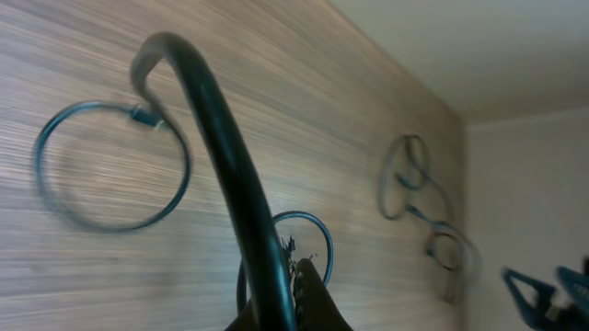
Checking: how far is the spot at pixel <542, 255> from my camera right now in m? A rough figure will do. 0.75 m
How much distance lies between the spot at pixel <340, 143> and the spot at pixel <511, 38>, point to point in m? A rough figure will do. 0.40 m
Report the depth value at the spot at pixel <511, 38>. In m, please. A rough figure will do. 0.56 m
Give the 3D distance separating the spot at pixel <373, 25> and the spot at pixel <530, 135>. In m, please. A rough figure will do. 0.60 m
Which lies at the greater depth: the spot at pixel <340, 143> or the spot at pixel <126, 117>? the spot at pixel <340, 143>
At what distance from the camera does the spot at pixel <68, 179> appear in m? A rough figure will do. 0.26 m
Order the spot at pixel <373, 25> and the spot at pixel <530, 135> by distance to the camera: which is closest? the spot at pixel <373, 25>
